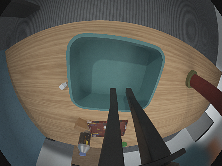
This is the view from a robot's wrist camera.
How far is the bin located at 111,70 from where the picture was taken? 22 centimetres
How much more distant from the viewpoint is the block located at 124,144 than the cube located at 80,125? 14 centimetres
From the camera's point of view, is the spot at pixel 61,98 or the tray located at 101,127 farther away? the tray located at 101,127
what depth is the bottle located at 84,142 at 29 centimetres
What depth would a depth sensor at the camera report for the plug located at 63,85? 22 centimetres
Need depth of the spot at pixel 146,40 from the camera. 19 centimetres
I'm trying to figure out if the spot at pixel 66,112 or the spot at pixel 42,63 is closer to the camera. Which? the spot at pixel 42,63
Camera distance of the spot at pixel 68,35? 17 centimetres
